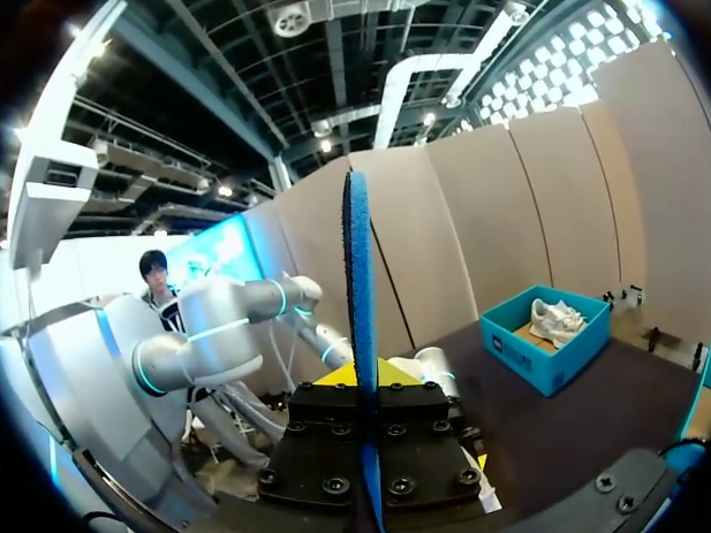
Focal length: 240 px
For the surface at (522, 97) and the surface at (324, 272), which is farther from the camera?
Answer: surface at (522, 97)
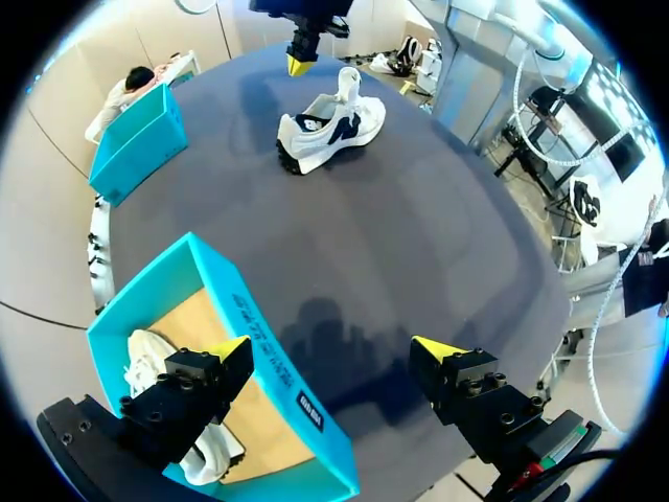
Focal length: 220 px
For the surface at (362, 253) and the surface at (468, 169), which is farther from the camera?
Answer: surface at (468, 169)
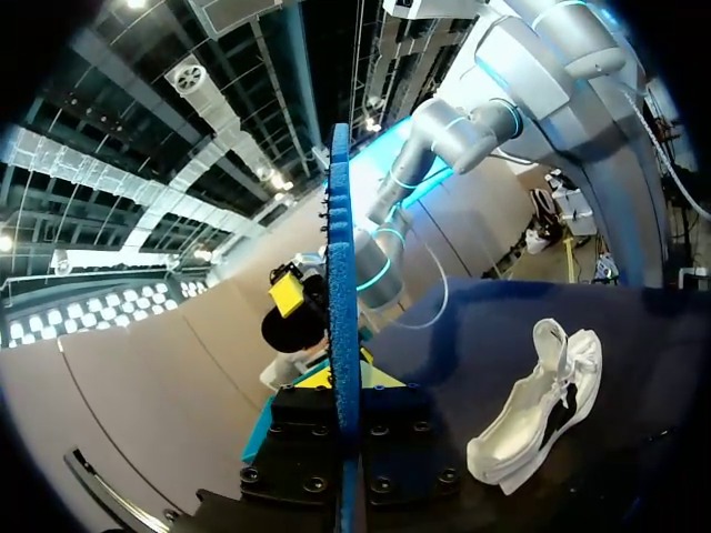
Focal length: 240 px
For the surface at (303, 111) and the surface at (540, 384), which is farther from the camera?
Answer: surface at (303, 111)
